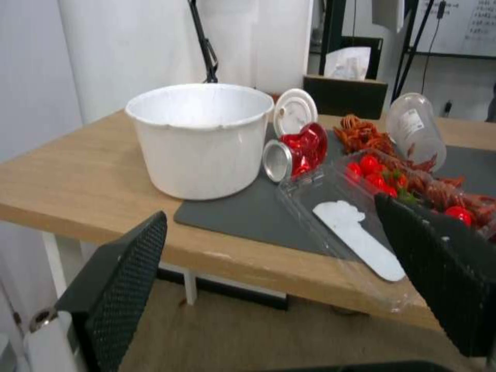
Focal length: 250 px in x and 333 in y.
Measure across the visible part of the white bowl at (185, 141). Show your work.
Physical size ~ 17.9 cm
Edge pixels: (139, 141), (264, 141)
Size in pixels = 264 - 139 = 125 px
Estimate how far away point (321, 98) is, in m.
0.725
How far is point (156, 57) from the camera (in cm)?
91.1
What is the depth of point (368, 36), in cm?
247.0
